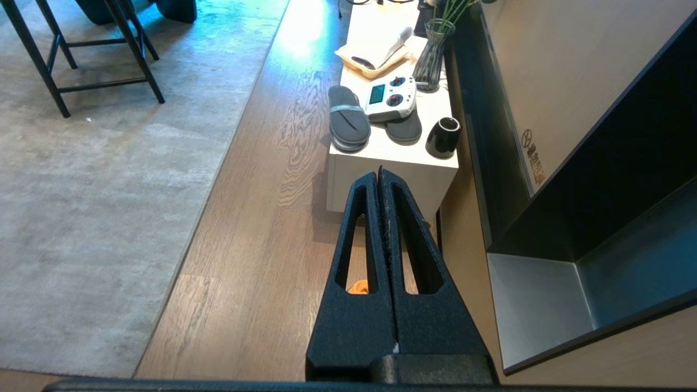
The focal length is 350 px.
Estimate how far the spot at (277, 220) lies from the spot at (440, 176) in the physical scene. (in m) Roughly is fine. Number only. 0.6
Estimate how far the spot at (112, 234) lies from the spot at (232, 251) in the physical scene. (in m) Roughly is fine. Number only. 0.4
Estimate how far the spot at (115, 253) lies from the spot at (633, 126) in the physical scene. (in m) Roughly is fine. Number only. 1.5
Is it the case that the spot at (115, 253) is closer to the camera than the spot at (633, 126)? No.
